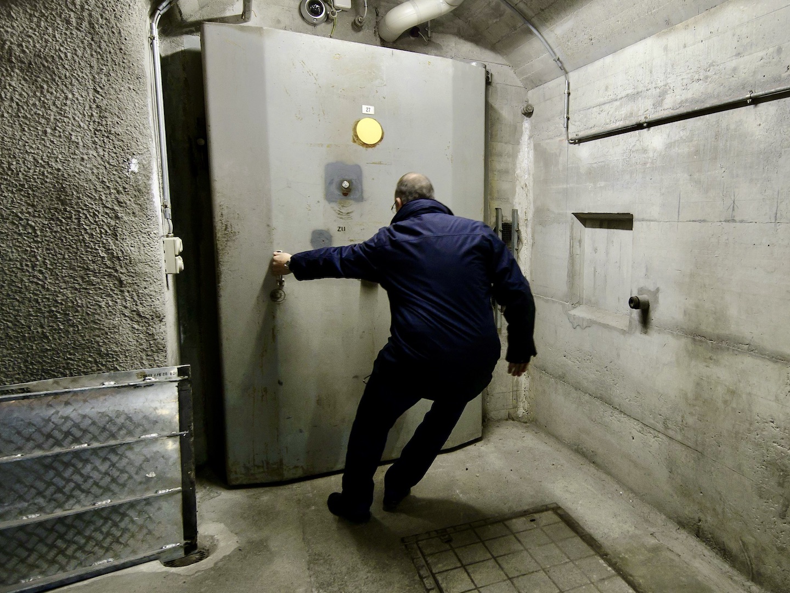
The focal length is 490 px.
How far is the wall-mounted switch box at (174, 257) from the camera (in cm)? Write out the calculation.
Endpoints: (171, 236), (174, 273)
True span ~ 14.2 cm
Span in the image = sqrt((174 - 171)**2 + (273 - 236)**2) = 37 px
Depth = focal length * true span / span in the image = 490 * 14.2 / 37 = 188.1 cm
